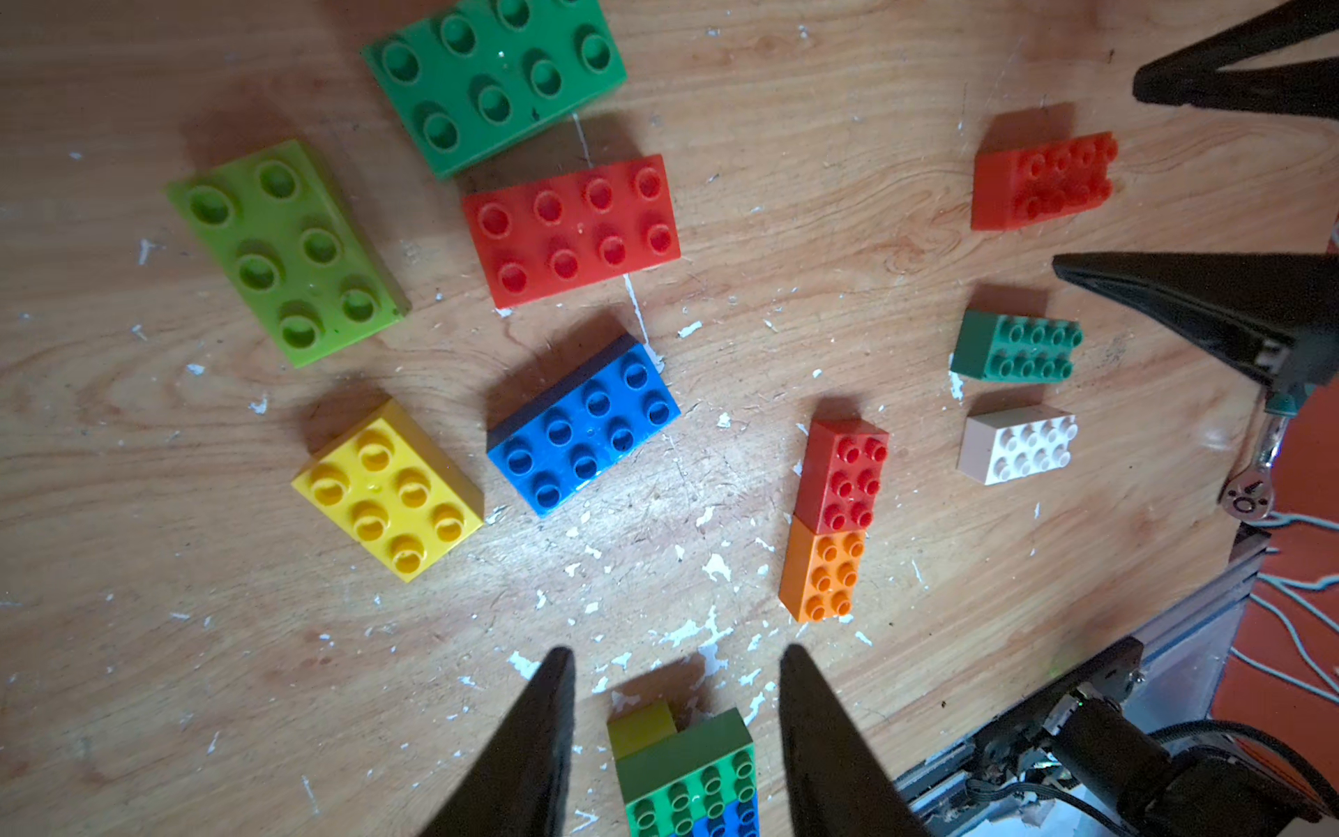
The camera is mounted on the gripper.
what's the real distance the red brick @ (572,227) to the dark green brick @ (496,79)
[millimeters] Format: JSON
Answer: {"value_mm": 40}
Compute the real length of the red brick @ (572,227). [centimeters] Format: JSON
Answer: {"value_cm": 6.3}
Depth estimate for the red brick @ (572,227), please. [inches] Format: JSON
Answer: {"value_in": 5.8}
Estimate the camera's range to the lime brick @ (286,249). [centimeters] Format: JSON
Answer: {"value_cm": 12.4}
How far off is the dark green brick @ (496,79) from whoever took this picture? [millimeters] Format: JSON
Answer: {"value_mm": 129}
